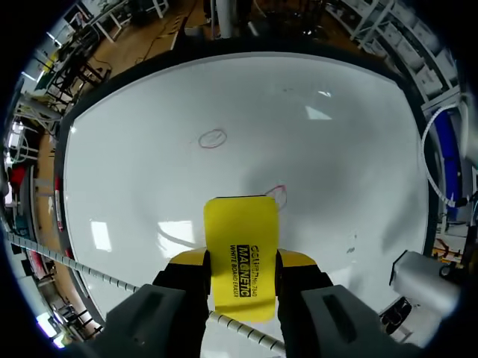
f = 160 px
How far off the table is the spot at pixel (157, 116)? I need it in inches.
0.0 inches
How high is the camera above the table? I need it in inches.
7.1 inches
